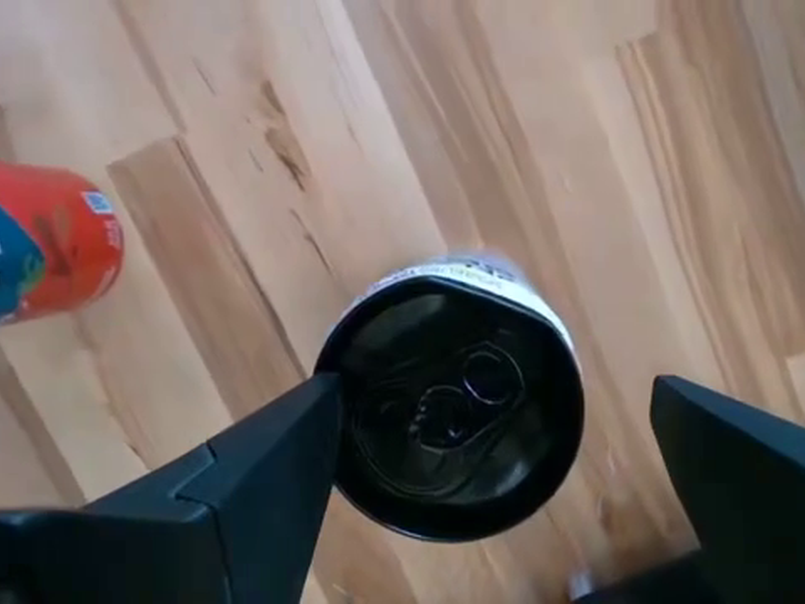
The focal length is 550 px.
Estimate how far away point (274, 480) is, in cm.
7.3
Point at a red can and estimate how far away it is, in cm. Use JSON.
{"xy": [17, 237], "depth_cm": 19.1}
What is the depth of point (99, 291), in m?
0.248
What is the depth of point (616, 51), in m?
0.248
